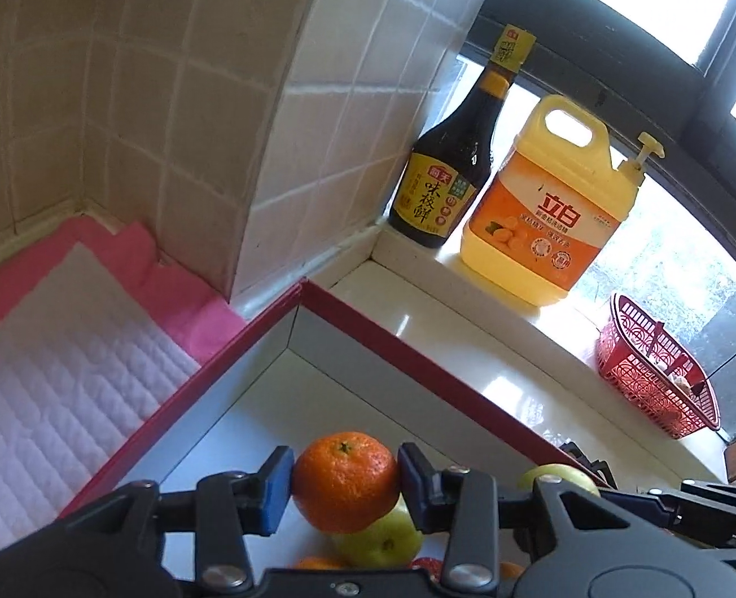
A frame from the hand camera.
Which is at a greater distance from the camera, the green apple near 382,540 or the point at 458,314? the point at 458,314
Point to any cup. not visible
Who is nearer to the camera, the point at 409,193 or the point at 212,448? the point at 212,448
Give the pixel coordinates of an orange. 346,480
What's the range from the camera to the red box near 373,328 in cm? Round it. roughly 23 centimetres
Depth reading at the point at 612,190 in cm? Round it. roughly 37 centimetres
